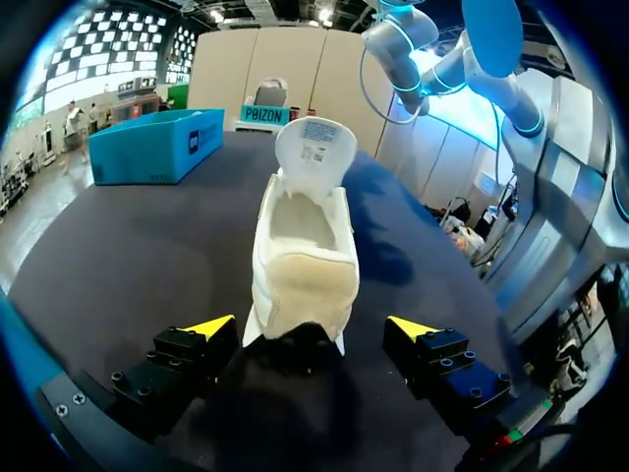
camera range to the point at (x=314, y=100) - 1801 mm
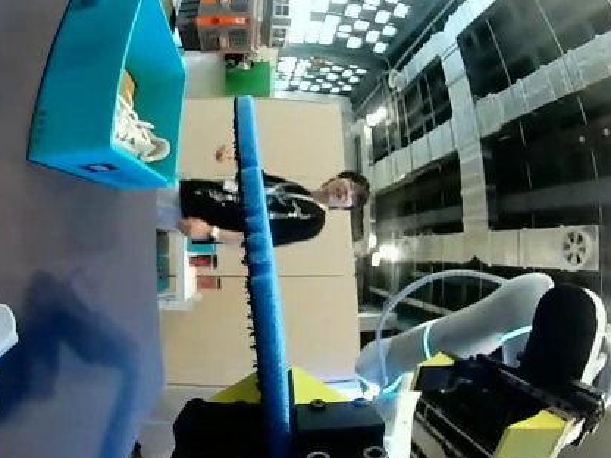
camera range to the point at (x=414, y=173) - 6696 mm
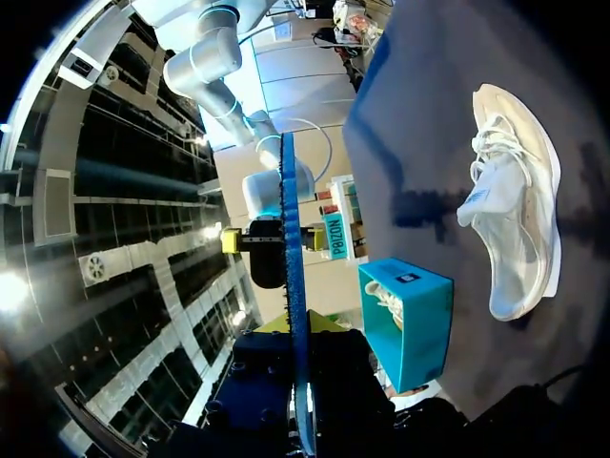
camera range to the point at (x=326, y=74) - 1910 mm
